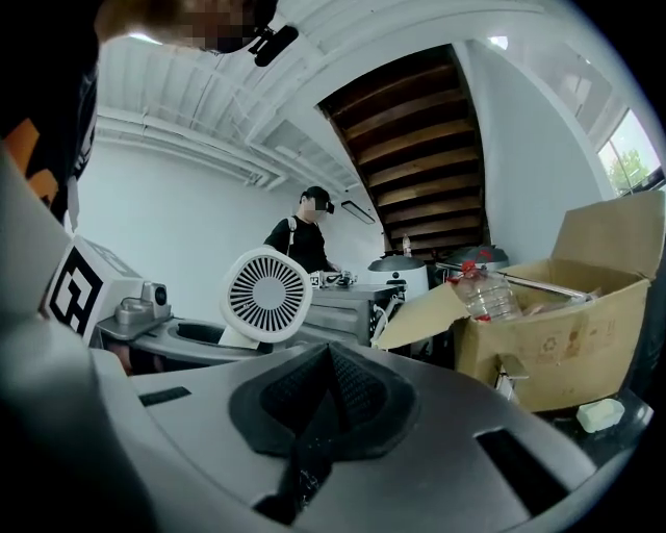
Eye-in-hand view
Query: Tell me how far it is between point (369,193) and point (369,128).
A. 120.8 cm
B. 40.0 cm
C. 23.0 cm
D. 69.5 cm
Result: D
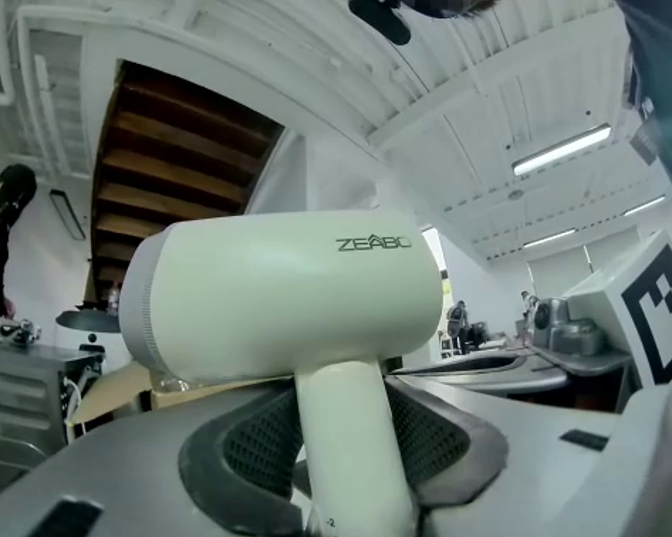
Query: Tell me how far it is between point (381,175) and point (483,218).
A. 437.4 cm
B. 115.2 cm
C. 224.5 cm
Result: C
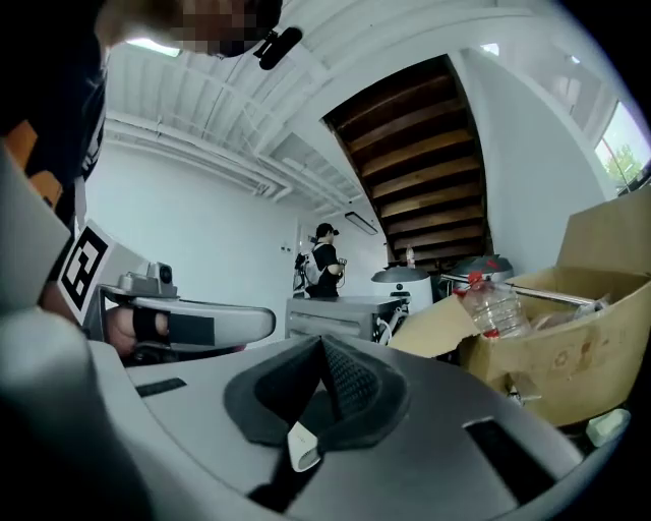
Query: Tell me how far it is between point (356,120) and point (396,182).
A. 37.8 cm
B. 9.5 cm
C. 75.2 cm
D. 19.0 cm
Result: C
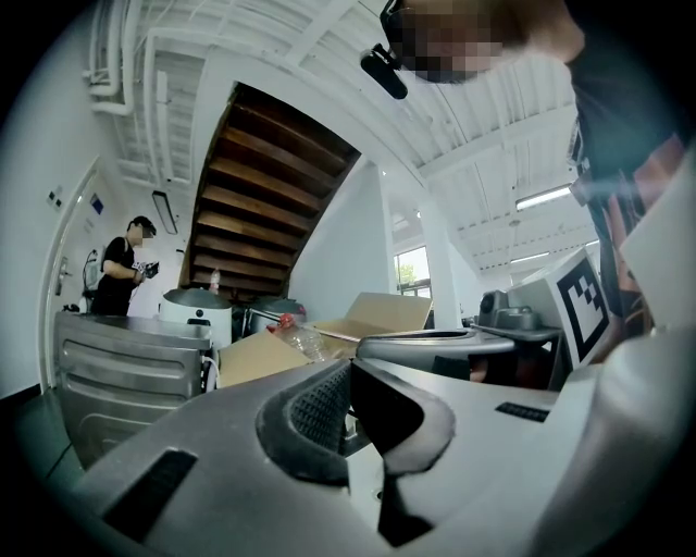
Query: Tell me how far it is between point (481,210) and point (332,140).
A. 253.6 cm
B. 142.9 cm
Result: A
